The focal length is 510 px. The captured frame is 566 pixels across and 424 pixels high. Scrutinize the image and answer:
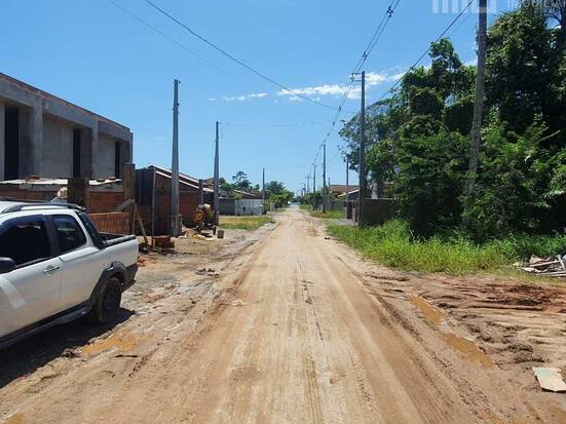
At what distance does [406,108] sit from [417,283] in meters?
23.9

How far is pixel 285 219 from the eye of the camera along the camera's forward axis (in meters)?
59.5

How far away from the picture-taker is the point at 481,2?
1736 centimetres

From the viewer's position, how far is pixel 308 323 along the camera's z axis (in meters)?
7.72

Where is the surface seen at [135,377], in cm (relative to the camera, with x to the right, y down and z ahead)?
(-152, 169, 526)

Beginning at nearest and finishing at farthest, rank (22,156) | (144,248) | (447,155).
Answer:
1. (144,248)
2. (447,155)
3. (22,156)

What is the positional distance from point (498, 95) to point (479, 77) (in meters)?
5.38

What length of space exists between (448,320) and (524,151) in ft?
39.0

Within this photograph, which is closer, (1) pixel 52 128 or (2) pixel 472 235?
(2) pixel 472 235

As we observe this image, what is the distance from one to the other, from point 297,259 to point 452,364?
1118 cm

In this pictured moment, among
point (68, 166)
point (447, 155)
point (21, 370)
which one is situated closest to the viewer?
point (21, 370)

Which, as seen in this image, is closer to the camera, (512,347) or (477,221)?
(512,347)

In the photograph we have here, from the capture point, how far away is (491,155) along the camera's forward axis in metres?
19.1

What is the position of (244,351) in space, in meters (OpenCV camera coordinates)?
(-0.46, 1.68, 6.20)

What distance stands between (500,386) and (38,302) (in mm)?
4985

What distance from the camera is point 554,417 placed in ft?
15.3

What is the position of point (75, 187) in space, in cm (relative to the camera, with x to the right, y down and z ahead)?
(-582, -69, 1431)

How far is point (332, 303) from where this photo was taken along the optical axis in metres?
9.44

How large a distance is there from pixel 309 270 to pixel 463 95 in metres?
17.1

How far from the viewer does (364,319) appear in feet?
26.7

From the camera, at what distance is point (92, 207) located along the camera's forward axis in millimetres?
21291

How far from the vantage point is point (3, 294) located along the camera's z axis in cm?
502

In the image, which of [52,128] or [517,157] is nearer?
[517,157]
